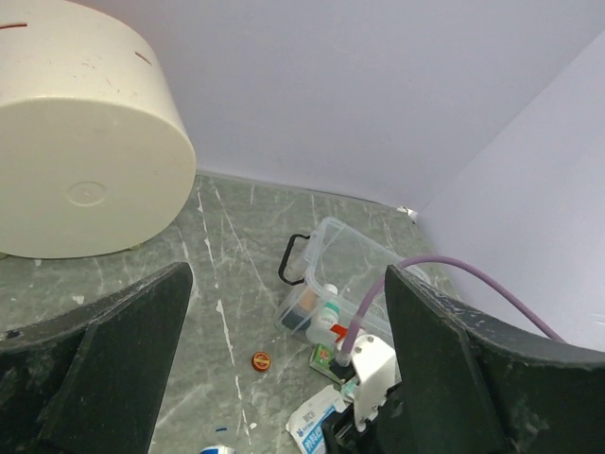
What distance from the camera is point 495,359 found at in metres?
0.07

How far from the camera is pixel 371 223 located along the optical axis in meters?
0.90

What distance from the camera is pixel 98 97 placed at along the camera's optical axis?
316 mm

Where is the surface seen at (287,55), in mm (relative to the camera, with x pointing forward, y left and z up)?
(595, 22, 281)

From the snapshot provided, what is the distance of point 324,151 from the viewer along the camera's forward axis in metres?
0.79

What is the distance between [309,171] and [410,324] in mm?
725

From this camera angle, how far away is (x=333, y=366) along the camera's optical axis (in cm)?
34.9

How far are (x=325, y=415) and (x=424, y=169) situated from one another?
0.67 m

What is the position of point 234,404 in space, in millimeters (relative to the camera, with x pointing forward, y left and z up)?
(451, 82, -214)

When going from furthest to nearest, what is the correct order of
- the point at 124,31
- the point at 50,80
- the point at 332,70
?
the point at 332,70, the point at 124,31, the point at 50,80

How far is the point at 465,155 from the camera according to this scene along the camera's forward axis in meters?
0.93

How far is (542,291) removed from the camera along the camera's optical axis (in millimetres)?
783

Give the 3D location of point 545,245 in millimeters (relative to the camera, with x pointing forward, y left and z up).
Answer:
(785, -523, -34)

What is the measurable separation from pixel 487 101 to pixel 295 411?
0.74 meters

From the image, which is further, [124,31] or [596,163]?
[596,163]

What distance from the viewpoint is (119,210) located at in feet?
1.39

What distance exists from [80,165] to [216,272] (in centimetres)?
26.3

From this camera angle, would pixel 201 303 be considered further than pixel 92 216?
Yes

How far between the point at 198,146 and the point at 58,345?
65.0 cm

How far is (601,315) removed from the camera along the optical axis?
695mm

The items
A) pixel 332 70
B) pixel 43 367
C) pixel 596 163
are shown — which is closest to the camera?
pixel 43 367

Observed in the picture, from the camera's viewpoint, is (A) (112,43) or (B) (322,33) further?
(B) (322,33)

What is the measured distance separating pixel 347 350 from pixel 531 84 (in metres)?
0.78
